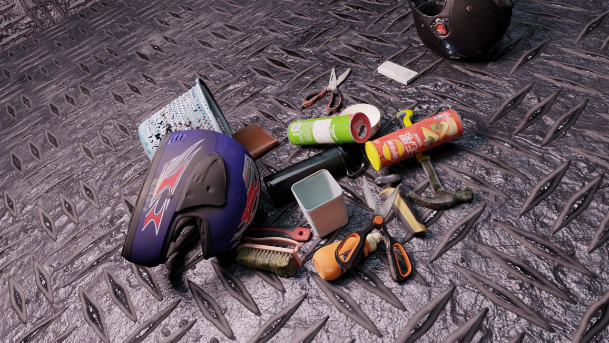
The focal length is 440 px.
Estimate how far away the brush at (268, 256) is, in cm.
93.4
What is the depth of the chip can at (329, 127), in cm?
108.7
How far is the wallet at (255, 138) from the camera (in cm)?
122.9
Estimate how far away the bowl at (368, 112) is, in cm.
113.7
